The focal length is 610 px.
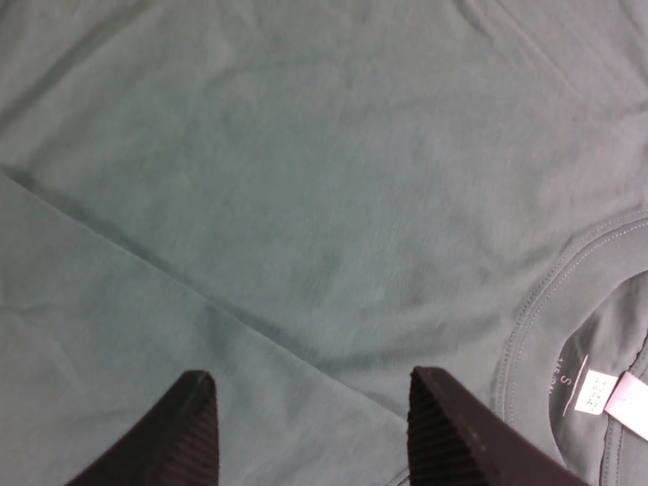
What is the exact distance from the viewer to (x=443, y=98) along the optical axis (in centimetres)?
28.4

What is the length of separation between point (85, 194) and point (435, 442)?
19.9 centimetres

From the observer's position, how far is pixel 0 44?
24.5cm

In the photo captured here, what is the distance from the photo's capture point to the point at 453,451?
0.300ft

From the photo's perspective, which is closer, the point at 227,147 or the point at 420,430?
the point at 420,430

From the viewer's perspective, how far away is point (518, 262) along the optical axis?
291 mm

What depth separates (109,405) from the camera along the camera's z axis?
25.5 centimetres

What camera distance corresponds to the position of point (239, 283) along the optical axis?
0.266 meters

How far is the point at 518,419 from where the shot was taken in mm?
290

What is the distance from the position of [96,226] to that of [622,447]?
10.38 inches

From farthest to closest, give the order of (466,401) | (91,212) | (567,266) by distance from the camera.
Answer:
(567,266)
(91,212)
(466,401)

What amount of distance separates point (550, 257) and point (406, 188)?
3.01 inches

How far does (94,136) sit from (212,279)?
0.078m

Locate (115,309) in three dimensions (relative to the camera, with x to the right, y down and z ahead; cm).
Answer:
(-8.8, 2.8, 25.5)

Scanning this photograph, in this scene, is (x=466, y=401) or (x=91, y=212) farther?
(x=91, y=212)

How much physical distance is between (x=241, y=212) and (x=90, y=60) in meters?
0.088

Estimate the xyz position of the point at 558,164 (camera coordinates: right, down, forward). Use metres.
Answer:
(0.110, -0.037, 0.295)

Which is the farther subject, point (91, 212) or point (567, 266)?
point (567, 266)

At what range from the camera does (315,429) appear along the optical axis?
27.4cm

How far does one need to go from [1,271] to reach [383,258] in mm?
163

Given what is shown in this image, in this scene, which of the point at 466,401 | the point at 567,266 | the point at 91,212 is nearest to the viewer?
the point at 466,401

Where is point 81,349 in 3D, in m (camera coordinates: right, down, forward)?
(-0.102, 0.045, 0.253)

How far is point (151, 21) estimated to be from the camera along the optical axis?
257 mm
